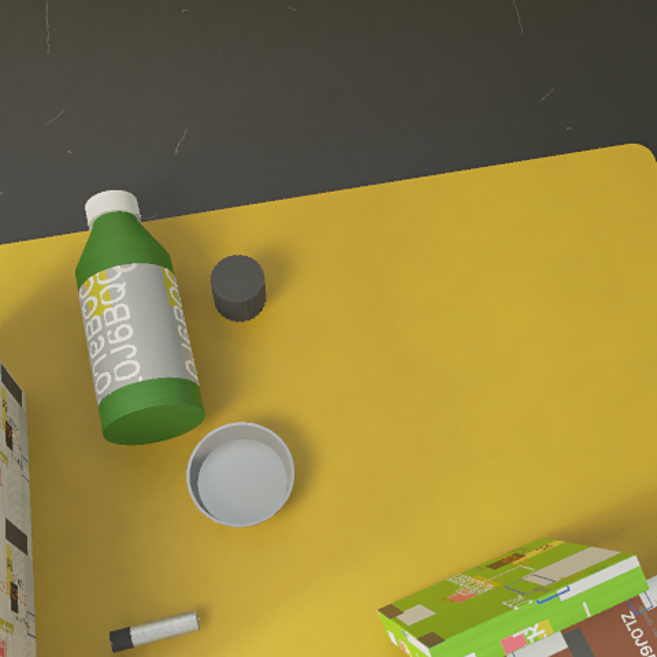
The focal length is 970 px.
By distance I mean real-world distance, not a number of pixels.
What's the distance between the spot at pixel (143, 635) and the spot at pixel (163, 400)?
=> 4.6 inches
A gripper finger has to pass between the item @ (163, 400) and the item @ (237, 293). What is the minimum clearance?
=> 0.7 inches
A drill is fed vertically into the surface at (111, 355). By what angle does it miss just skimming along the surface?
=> 61 deg
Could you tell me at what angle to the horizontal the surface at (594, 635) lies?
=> 0 deg
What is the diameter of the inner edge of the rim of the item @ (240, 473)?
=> 2.1 inches
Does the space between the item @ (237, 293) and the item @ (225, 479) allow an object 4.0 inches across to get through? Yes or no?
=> No
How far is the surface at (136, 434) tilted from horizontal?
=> 90 deg
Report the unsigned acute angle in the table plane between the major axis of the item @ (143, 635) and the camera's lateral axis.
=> 14 deg
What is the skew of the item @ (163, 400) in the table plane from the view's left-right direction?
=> 75 deg
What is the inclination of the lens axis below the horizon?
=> 65 deg
